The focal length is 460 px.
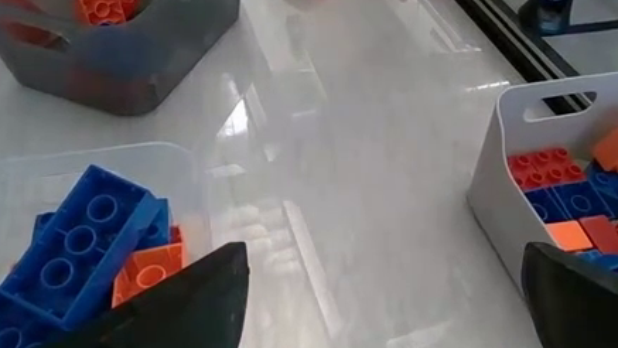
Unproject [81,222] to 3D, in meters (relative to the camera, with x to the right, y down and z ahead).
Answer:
(-0.102, 0.022, 0.212)

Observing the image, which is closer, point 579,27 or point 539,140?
point 539,140

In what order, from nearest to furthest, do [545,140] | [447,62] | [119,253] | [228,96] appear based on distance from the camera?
[119,253], [545,140], [228,96], [447,62]

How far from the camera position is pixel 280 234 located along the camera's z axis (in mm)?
298

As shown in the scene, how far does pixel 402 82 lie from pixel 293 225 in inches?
7.23

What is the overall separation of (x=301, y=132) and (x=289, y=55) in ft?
0.334

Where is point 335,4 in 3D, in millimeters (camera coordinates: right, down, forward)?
(30, -180, 495)

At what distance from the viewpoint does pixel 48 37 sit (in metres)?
0.337

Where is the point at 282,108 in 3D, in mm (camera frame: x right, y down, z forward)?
(-21, -53, 379)

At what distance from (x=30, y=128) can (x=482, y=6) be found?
43.2 cm

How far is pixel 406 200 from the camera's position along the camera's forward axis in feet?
1.052

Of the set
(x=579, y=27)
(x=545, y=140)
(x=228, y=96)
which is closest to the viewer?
(x=545, y=140)

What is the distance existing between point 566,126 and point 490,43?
0.581 feet

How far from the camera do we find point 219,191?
1.047ft

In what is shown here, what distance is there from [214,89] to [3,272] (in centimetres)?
19.8

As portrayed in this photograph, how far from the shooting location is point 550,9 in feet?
6.787

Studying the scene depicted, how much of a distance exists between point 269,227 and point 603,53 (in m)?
2.275

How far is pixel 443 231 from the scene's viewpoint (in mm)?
304

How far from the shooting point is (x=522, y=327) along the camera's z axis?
0.260m

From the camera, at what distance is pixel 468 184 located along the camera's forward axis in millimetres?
331

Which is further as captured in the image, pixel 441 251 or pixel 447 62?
pixel 447 62

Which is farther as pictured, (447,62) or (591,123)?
(447,62)

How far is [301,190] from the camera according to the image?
32.3cm
